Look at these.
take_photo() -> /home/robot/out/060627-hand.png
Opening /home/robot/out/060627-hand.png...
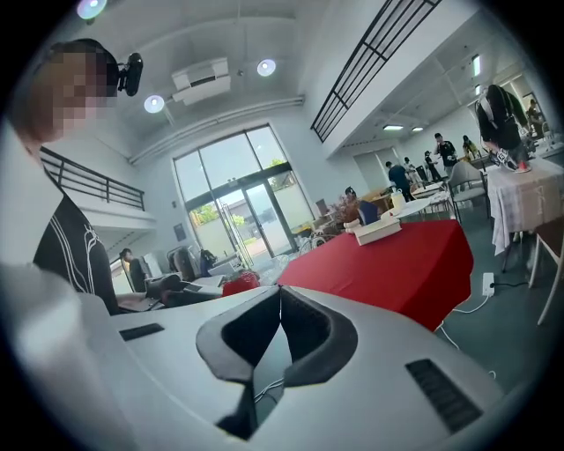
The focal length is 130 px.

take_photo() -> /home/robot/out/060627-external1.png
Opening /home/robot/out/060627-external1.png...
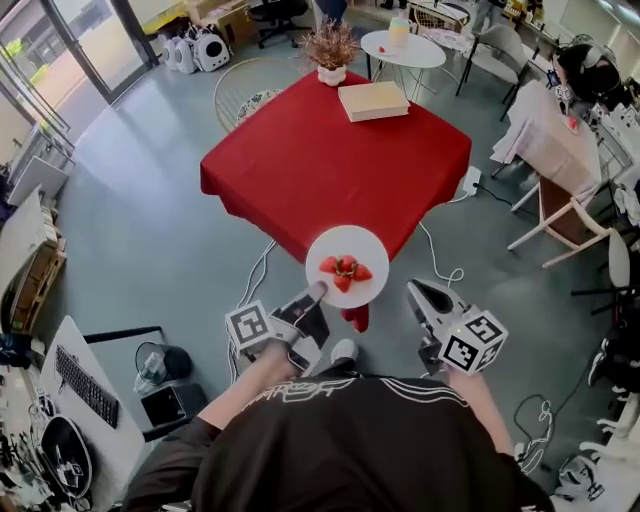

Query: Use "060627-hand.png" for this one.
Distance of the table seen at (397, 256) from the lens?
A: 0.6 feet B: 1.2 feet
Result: B
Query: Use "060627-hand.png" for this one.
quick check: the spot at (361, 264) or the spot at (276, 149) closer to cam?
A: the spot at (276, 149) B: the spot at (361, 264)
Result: B
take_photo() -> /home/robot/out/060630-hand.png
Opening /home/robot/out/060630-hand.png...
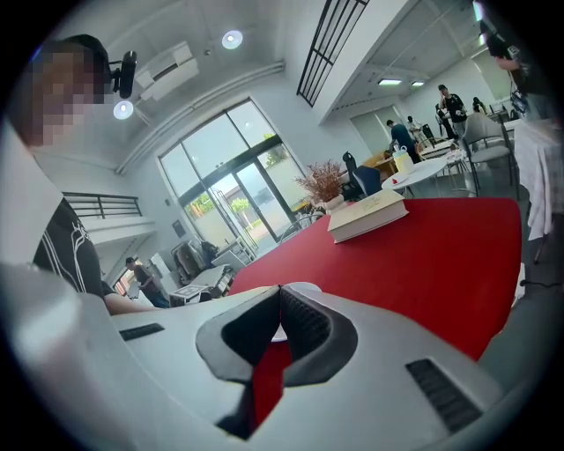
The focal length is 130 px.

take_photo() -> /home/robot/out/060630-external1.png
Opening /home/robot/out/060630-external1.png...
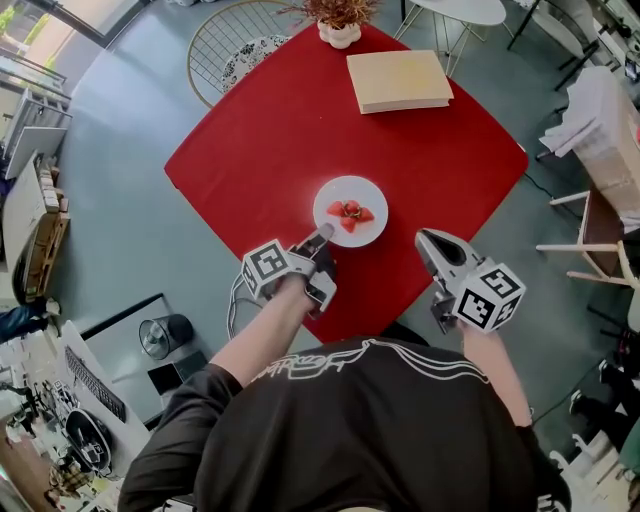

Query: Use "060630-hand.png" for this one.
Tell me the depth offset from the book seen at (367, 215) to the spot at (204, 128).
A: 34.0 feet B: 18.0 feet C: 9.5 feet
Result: C
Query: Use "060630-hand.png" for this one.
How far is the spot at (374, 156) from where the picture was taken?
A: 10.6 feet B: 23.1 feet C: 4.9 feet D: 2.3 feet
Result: A
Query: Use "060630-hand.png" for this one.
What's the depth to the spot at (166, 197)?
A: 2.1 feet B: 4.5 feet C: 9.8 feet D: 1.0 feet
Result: C
